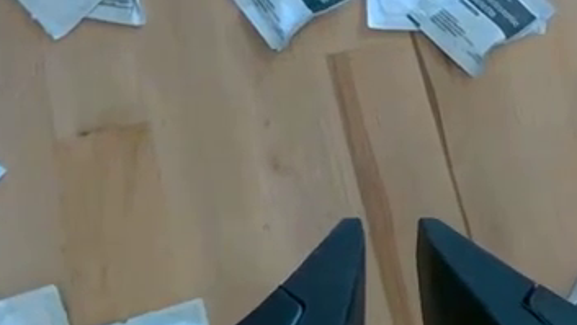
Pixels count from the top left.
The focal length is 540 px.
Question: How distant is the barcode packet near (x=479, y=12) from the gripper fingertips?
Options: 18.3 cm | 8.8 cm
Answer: 18.3 cm

